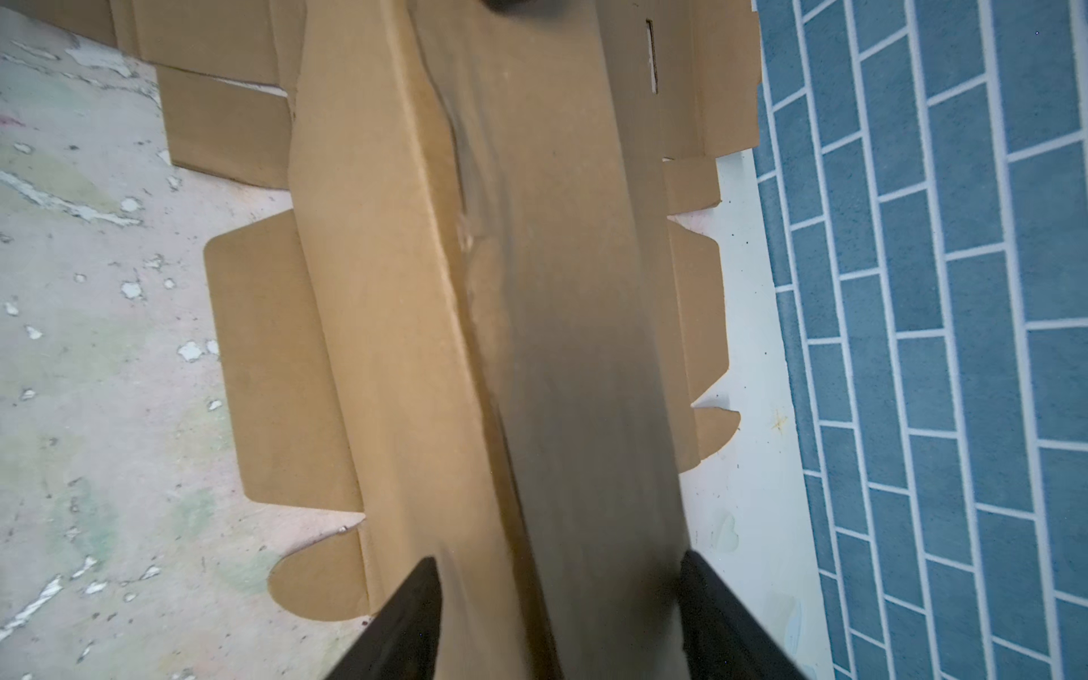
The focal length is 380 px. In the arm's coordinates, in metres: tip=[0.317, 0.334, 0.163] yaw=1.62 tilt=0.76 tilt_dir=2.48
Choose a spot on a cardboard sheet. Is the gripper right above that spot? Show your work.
Cardboard sheet: pixel (228, 123)
Spot straight below the gripper: (549, 575)
Gap right in the picture ~ -0.088 m
Gap up in the picture ~ 0.160 m
Picture right, in the arm's axes = (cos(yaw), sin(yaw)) = (cos(1.62), sin(1.62)) = (-0.049, 0.999)
Picture up, in the arm's axes = (-sin(yaw), cos(yaw)) = (-0.999, -0.049)
Move = gap right * picture right + gap up * picture up = -0.088 * (-0.049, 0.999) + 0.160 * (-0.999, -0.049) = (-0.156, -0.096) m
New position = tip + move = (0.317, 0.334) + (-0.156, -0.096) = (0.161, 0.238) m
Distance to move = sqrt((-0.156)**2 + (-0.096)**2) = 0.183 m
Lined up (within 0.02 m)? 0.183 >= 0.02, so no
